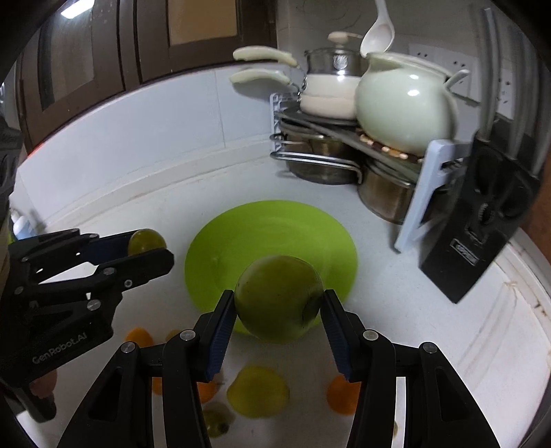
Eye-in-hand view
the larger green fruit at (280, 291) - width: 0.043 metres
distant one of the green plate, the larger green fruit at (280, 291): the green plate
